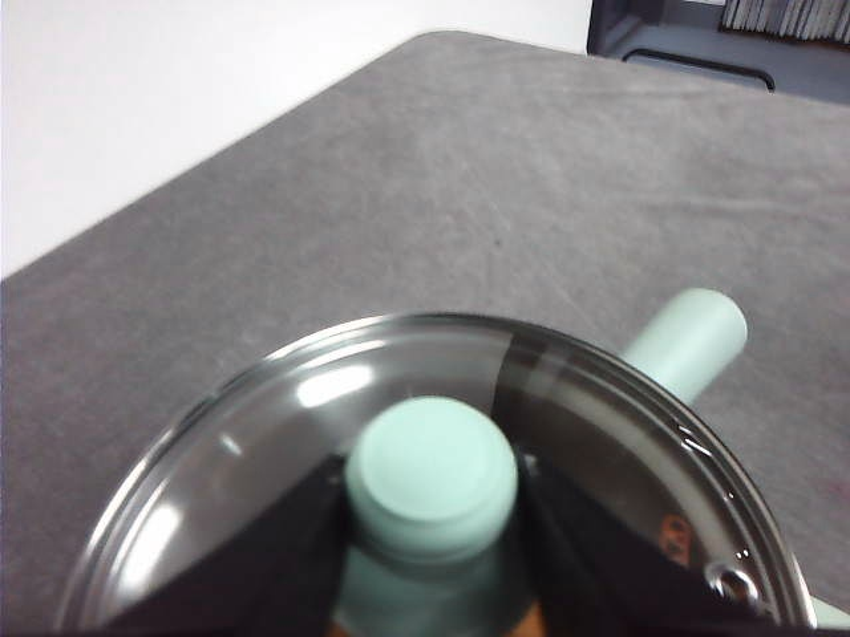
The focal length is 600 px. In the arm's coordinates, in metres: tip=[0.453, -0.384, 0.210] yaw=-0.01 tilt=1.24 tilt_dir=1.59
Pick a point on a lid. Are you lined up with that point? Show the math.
Lid: pixel (438, 438)
Where the gripper would land, going straight down: (439, 463)
Gap right in the image ~ 0.001 m
Gap up in the image ~ -0.009 m, after correcting for the viewing angle (in raw pixels, the point is above the landing spot)
Image right, in the arm's axes = (cos(yaw), sin(yaw)) = (cos(-0.01), sin(-0.01)) = (1.000, -0.010)
Image up, in the arm's axes = (-sin(yaw), cos(yaw)) = (0.010, 1.000)
Move = gap right * image right + gap up * image up = 0.001 * (1.000, -0.010) + (-0.009) * (0.010, 1.000) = (0.001, -0.009) m
Target = tip + move = (0.453, -0.384) + (0.001, -0.009) = (0.454, -0.393) m
Length of the move = sqrt(0.001**2 + (-0.009)**2) = 0.009 m
Lined up (within 0.02 m)? 0.009 < 0.02, so yes
